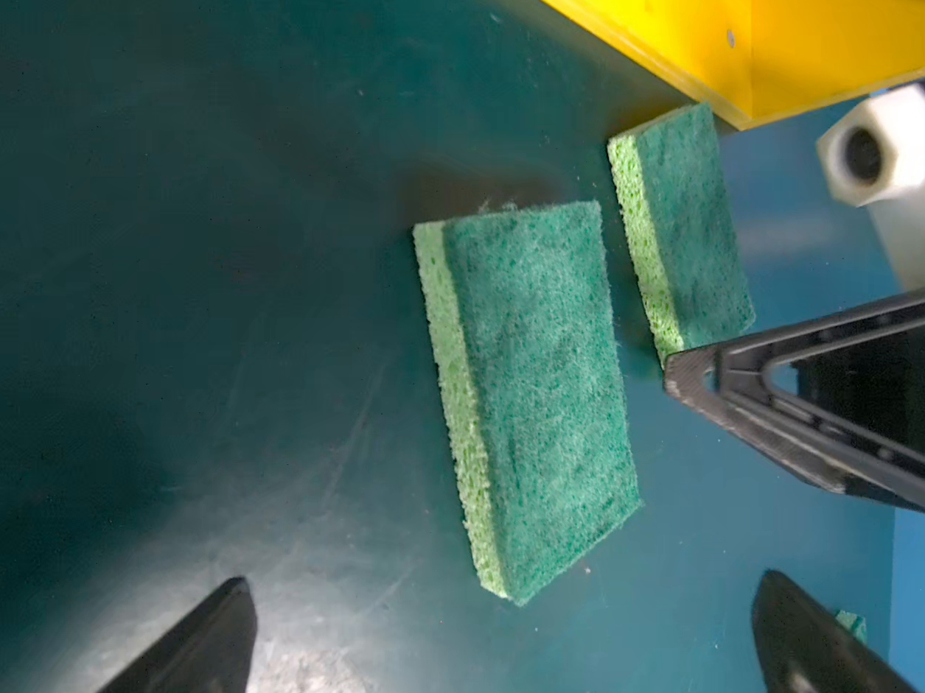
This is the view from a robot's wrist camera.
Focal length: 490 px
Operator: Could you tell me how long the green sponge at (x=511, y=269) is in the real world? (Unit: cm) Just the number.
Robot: 11.2
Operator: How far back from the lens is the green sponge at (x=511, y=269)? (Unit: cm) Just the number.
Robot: 15.5
